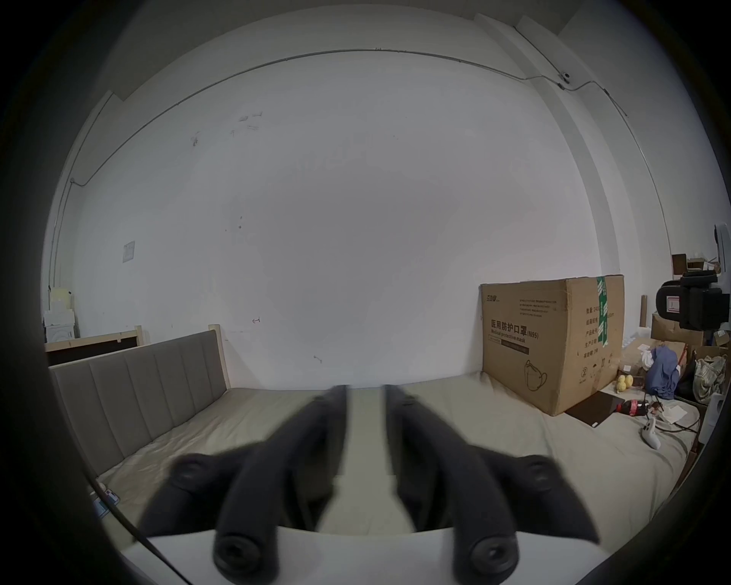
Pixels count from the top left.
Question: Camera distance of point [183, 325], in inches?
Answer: ~42.7 inches

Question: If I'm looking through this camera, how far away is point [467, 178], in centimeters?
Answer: ~111.3 centimeters

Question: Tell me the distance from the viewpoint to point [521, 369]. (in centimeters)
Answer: ~74.3 centimeters

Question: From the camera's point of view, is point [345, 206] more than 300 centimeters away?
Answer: No

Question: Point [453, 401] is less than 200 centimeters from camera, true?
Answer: Yes

